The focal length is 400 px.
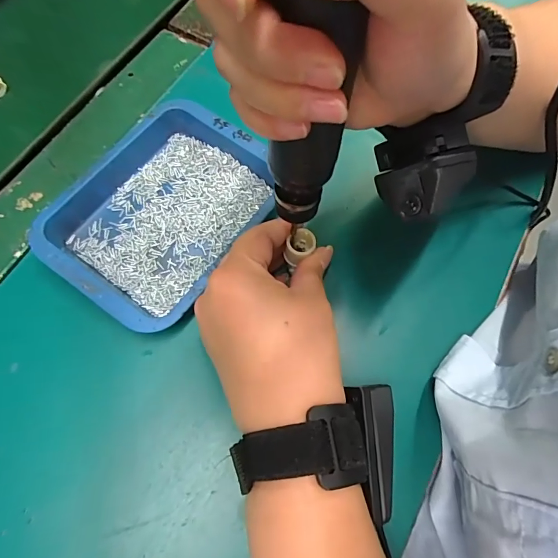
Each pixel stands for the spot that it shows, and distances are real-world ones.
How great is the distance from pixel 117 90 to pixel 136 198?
4.33 inches

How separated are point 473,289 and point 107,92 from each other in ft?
1.079

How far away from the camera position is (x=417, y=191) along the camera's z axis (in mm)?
192

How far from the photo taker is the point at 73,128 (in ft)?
1.036

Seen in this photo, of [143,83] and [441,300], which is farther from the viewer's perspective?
[143,83]

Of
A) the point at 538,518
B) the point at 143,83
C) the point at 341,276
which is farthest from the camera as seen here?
the point at 143,83

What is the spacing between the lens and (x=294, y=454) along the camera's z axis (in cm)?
17.7

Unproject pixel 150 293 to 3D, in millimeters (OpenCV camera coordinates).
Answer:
(-86, 10, 267)

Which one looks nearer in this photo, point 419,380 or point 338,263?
point 419,380

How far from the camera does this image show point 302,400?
0.183 metres

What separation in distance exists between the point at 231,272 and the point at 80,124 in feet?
0.701

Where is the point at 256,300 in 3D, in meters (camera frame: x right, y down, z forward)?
(-0.011, 0.011, 0.199)

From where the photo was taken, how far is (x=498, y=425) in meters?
0.194

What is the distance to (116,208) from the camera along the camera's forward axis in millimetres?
292

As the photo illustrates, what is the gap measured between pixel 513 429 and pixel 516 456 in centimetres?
2.2

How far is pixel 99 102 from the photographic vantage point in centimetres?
32.9

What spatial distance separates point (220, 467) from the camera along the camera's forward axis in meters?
0.712

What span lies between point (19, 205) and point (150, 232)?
3.90 inches

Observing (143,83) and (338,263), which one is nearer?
(338,263)

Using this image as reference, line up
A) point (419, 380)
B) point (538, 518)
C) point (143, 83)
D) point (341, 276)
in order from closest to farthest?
point (538, 518), point (419, 380), point (341, 276), point (143, 83)

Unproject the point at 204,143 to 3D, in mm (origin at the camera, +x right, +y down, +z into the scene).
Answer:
(-57, -104, 308)

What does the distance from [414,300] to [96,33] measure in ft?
1.362

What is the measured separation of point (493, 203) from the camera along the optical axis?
314 millimetres
